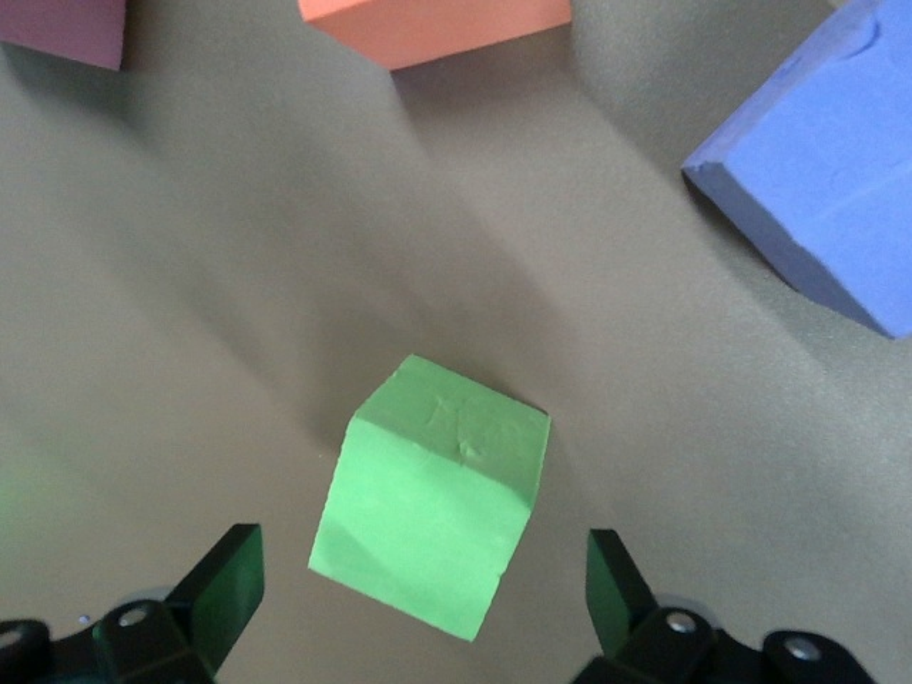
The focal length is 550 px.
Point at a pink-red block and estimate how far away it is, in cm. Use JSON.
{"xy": [401, 34], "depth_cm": 15.4}
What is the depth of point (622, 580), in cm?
12.1
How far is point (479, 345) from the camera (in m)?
0.210
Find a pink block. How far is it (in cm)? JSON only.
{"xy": [74, 29], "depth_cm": 18.8}
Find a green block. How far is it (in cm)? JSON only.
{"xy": [438, 470], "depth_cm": 16.0}
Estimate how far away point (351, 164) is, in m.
0.202
